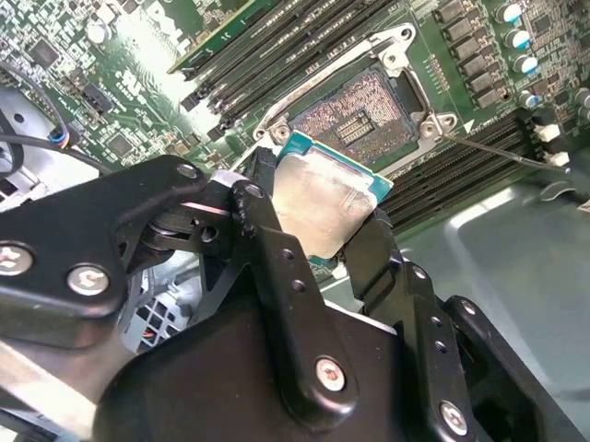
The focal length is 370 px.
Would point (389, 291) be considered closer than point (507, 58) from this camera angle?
Yes

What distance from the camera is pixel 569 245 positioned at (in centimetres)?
18.6

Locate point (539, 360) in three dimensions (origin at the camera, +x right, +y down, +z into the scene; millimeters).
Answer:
(107, 62, 158)

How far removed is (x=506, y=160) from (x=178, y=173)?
20.4 centimetres

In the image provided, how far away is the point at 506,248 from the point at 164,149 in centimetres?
20.9

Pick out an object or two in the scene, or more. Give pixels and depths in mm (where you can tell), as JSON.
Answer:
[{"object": "thin wire lever", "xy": [502, 152]}, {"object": "socket", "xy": [359, 105], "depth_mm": 203}, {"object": "chip", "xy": [332, 197], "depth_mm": 140}]

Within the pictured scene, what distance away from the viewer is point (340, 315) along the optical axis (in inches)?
3.45

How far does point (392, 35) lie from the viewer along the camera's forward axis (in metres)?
0.18

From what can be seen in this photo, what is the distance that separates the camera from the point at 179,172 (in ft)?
0.33

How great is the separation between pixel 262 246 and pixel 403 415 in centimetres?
4.5

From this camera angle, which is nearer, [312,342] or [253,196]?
[312,342]

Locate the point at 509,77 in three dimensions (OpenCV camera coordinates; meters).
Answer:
(0.118, -0.077, 0.197)

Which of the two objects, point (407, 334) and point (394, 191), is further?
point (394, 191)

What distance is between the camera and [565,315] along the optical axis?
0.16 metres

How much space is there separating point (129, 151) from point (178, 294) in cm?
13.8

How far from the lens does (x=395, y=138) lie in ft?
0.70

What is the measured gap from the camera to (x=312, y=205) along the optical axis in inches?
5.61

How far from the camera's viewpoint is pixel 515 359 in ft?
0.32
